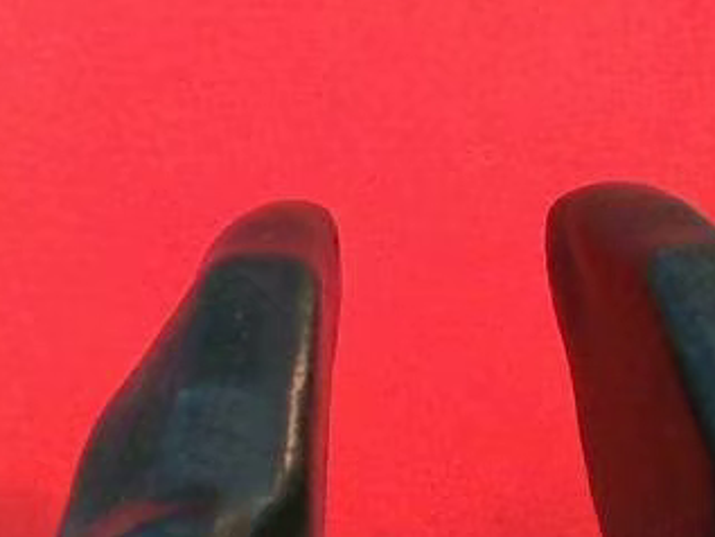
<question>What depth does the camera see the red pillow located at <278, 7> at? Give it in millimeters. Just the number.</question>
<answer>260</answer>
<question>Can you tell how far the spot at pixel <693, 395> is from the camera? Give it in millimeters. Just the number.</question>
<answer>63</answer>
<question>From the camera, how far is the spot at pixel <1, 229>? Give it in millimeters. Just the number.</question>
<answer>225</answer>
<question>Depth-wise, the spot at pixel <691, 377> or the spot at pixel <109, 206>: which comes first?</question>
<answer>spot at pixel <691, 377></answer>
<question>Depth order question: does the spot at pixel <650, 348> come after the spot at pixel <242, 107> going away from the camera? Write 1 for yes and 0 for no.</question>
<answer>0</answer>
<question>Depth reading at the spot at pixel <267, 98>? Give it in millimeters. Just the number.</question>
<answer>245</answer>
<question>What distance is there between the spot at pixel <1, 229> and the red pillow located at <278, 7>? Give it in millimeters. Just the number.</question>
<answer>99</answer>
